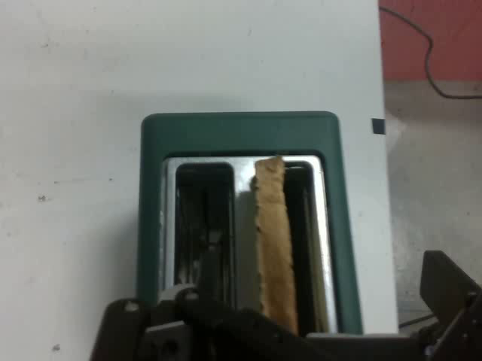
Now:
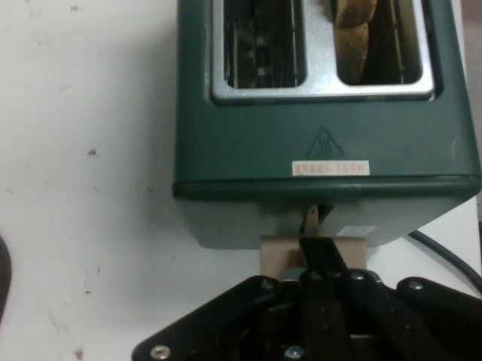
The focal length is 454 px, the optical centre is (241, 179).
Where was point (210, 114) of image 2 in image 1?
out of view
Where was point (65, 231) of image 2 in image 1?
out of view
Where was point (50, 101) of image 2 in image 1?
[18, 293]
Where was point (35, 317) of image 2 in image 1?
out of view
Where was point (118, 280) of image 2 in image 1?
out of view
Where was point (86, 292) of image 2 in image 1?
out of view
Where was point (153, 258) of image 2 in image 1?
out of view
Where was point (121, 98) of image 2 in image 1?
[85, 289]
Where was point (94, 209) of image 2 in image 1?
out of view
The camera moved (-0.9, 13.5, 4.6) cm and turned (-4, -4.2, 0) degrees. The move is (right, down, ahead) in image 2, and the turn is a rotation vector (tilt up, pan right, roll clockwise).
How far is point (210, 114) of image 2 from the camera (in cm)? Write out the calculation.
In image 1: out of view, so can't triangulate
Depth by eye ≈ 19.2 cm
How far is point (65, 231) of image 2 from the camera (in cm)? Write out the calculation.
In image 1: out of view, so can't triangulate
Depth by eye ≈ 34.3 cm
